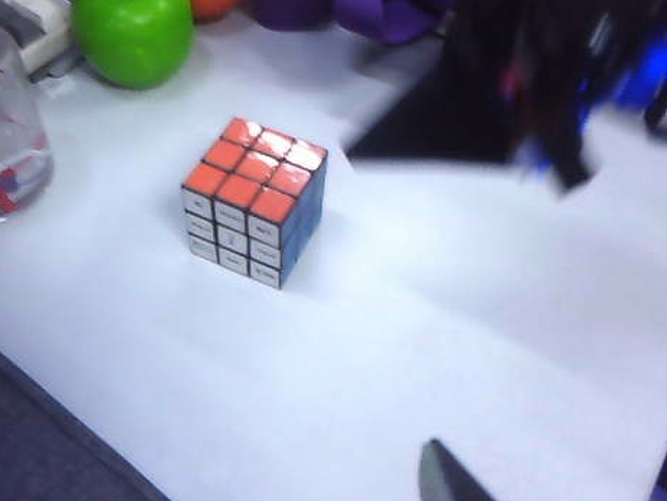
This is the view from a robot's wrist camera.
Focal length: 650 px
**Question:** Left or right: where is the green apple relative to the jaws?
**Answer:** Hmm, left.

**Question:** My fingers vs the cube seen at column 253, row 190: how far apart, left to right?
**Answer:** About 0.3 cm to the right.

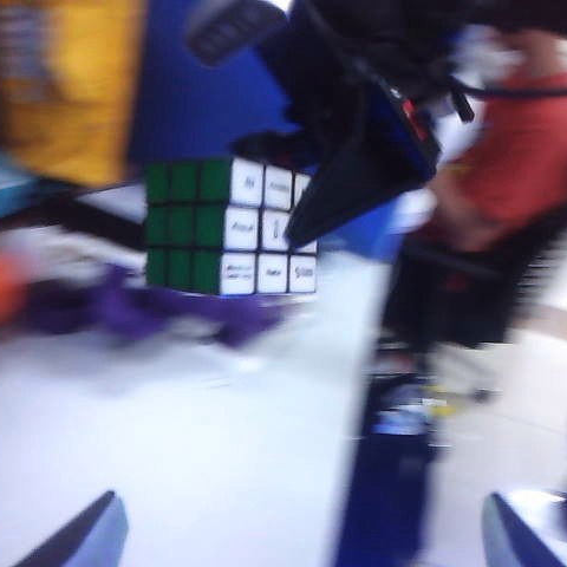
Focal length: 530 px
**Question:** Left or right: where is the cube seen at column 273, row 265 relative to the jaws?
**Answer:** Hmm, left.

